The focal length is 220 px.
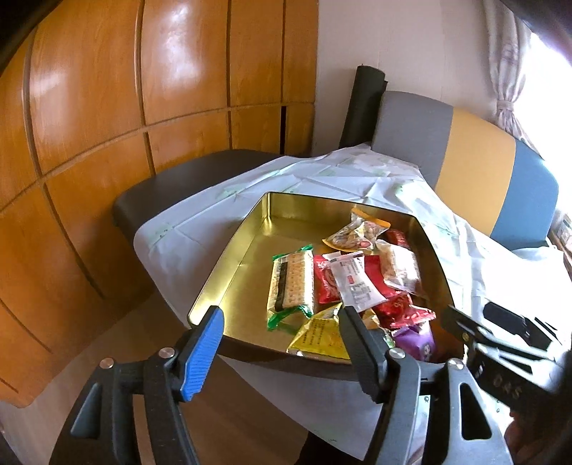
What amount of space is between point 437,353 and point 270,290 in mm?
207

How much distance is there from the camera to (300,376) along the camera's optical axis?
202mm

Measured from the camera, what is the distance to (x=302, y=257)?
0.906 ft

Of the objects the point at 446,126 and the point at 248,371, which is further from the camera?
the point at 446,126

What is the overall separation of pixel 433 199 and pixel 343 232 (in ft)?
1.283

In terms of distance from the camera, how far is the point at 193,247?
0.338 meters

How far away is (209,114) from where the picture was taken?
722 millimetres

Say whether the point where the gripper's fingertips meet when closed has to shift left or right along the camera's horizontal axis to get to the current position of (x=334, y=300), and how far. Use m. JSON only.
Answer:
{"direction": "right", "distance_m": 0.060}

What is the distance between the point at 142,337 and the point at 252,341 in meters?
0.776

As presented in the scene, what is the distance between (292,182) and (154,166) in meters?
0.503

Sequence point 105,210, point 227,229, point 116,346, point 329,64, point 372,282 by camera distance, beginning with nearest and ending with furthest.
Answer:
point 372,282 → point 227,229 → point 105,210 → point 116,346 → point 329,64

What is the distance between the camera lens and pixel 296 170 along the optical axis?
582 mm

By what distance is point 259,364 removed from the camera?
20.3 cm

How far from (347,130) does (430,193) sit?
74.5 cm

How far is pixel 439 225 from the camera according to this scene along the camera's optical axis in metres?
0.402

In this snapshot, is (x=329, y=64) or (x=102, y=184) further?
(x=329, y=64)

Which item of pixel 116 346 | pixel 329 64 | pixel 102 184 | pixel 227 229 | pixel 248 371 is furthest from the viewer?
pixel 329 64

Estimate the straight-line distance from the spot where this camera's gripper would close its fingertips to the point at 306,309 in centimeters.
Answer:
9.8

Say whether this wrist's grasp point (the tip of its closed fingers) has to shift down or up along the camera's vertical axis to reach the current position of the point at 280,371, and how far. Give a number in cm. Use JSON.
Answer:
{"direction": "down", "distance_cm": 9.4}

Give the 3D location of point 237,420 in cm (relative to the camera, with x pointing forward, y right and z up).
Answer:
(54.8, -14.2, -55.2)

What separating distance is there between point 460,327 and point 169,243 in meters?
0.402

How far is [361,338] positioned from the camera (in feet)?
0.271

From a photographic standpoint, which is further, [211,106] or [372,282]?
[211,106]

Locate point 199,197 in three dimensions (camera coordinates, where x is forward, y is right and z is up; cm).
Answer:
(47.2, -18.7, 12.1)

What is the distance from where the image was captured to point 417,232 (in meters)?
0.318

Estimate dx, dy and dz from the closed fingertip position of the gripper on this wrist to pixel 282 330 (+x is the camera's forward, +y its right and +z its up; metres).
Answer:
(0.101, 0.002, -0.054)

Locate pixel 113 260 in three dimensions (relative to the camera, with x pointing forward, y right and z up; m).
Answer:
(0.634, -0.612, -0.037)
